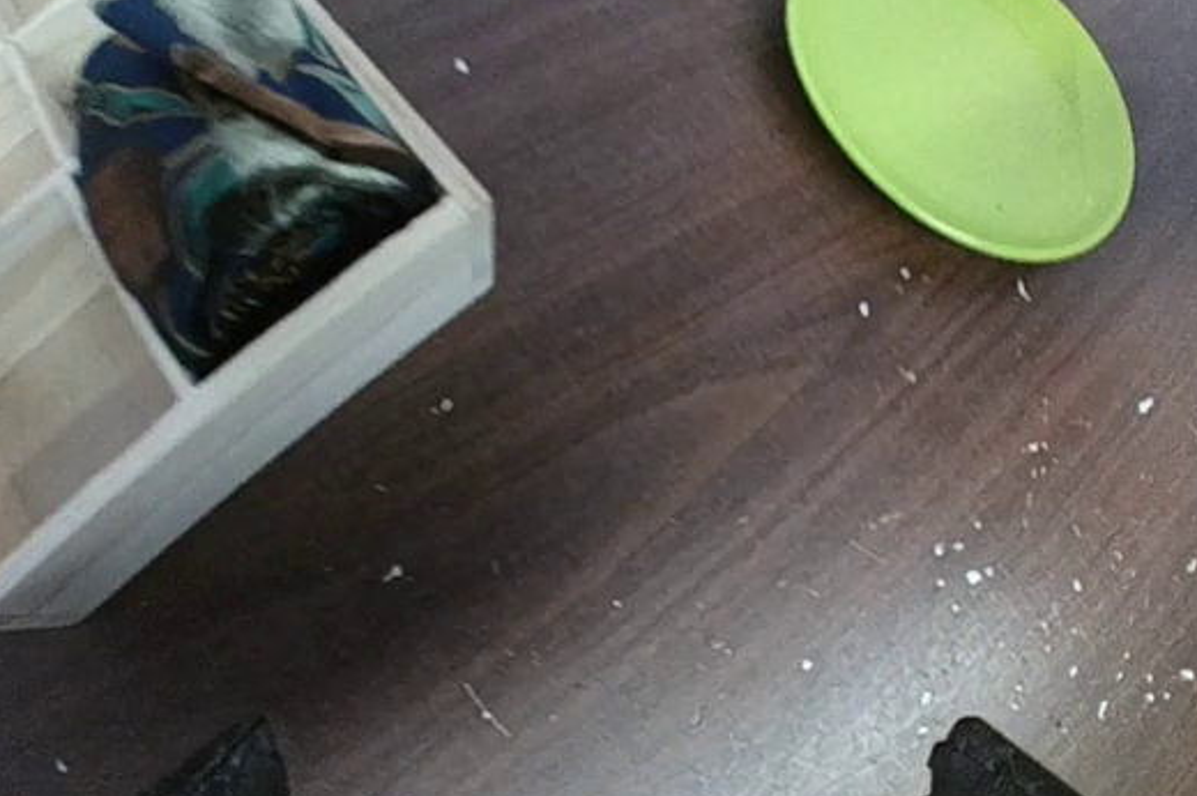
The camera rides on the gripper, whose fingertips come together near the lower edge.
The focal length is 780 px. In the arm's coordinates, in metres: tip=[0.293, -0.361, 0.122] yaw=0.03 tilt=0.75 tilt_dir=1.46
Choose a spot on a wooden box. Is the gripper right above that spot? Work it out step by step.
Wooden box: pixel (54, 447)
Going straight down, the gripper lands at: (556, 695)
Gap right in the picture: about -0.150 m
Gap up in the picture: about 0.059 m
Picture right, in the arm's axes = (cos(yaw), sin(yaw)) = (cos(0.03), sin(0.03)) = (1.000, 0.030)
Picture up, in the arm's axes = (-sin(yaw), cos(yaw)) = (-0.030, 1.000)
Move = gap right * picture right + gap up * picture up = -0.150 * (1.000, 0.030) + 0.059 * (-0.030, 1.000) = (-0.152, 0.054) m
New position = tip + move = (0.293, -0.361) + (-0.152, 0.054) = (0.141, -0.307) m
Distance to move = sqrt((-0.152)^2 + 0.054^2) = 0.161 m
Lined up (within 0.02 m)? 0.161 >= 0.02, so no
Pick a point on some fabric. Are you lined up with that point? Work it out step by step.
Fabric: pixel (247, 171)
Going straight down, the gripper lands at: (556, 695)
Gap right in the picture: about -0.065 m
Gap up in the picture: about 0.097 m
Picture right, in the arm's axes = (cos(yaw), sin(yaw)) = (cos(0.03), sin(0.03)) = (1.000, 0.030)
Picture up, in the arm's axes = (-sin(yaw), cos(yaw)) = (-0.030, 1.000)
Move = gap right * picture right + gap up * picture up = -0.065 * (1.000, 0.030) + 0.097 * (-0.030, 1.000) = (-0.068, 0.095) m
New position = tip + move = (0.293, -0.361) + (-0.068, 0.095) = (0.225, -0.266) m
Distance to move = sqrt((-0.068)^2 + 0.095^2) = 0.117 m
Lined up (within 0.02 m)? 0.117 >= 0.02, so no
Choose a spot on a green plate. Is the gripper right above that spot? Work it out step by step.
Green plate: pixel (954, 74)
Going straight down, the gripper lands at: (556, 695)
Gap right in the picture: about 0.145 m
Gap up in the picture: about 0.212 m
Picture right, in the arm's axes = (cos(yaw), sin(yaw)) = (cos(0.03), sin(0.03)) = (1.000, 0.030)
Picture up, in the arm's axes = (-sin(yaw), cos(yaw)) = (-0.030, 1.000)
Move = gap right * picture right + gap up * picture up = 0.145 * (1.000, 0.030) + 0.212 * (-0.030, 1.000) = (0.139, 0.216) m
New position = tip + move = (0.293, -0.361) + (0.139, 0.216) = (0.432, -0.145) m
Distance to move = sqrt(0.139^2 + 0.216^2) = 0.257 m
Lined up (within 0.02 m)? 0.257 >= 0.02, so no
